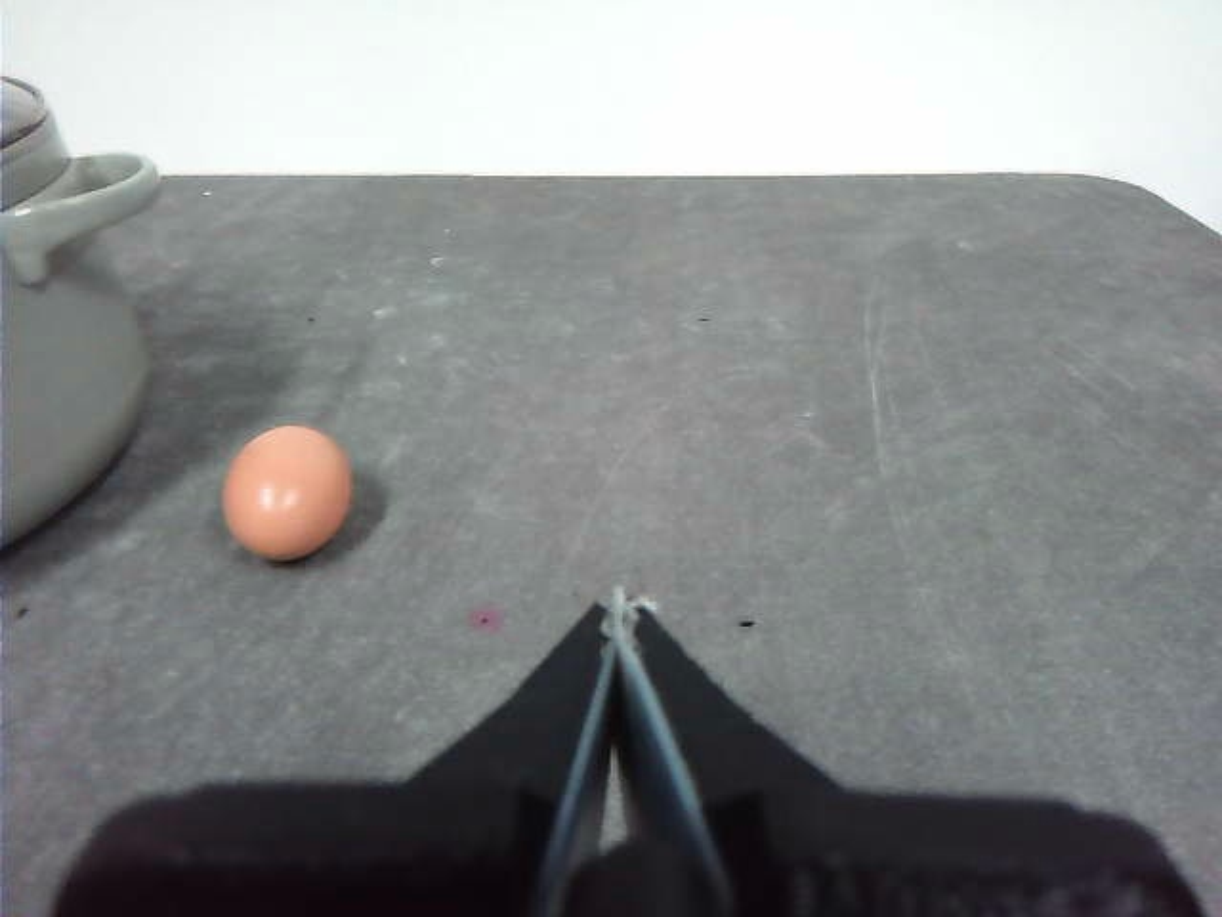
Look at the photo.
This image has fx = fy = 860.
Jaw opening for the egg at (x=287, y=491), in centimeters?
4.5 centimeters.
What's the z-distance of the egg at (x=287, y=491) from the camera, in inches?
11.8 inches.
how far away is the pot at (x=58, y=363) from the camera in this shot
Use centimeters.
30.3 centimeters.
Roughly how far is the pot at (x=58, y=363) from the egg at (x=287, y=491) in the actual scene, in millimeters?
93 millimeters.
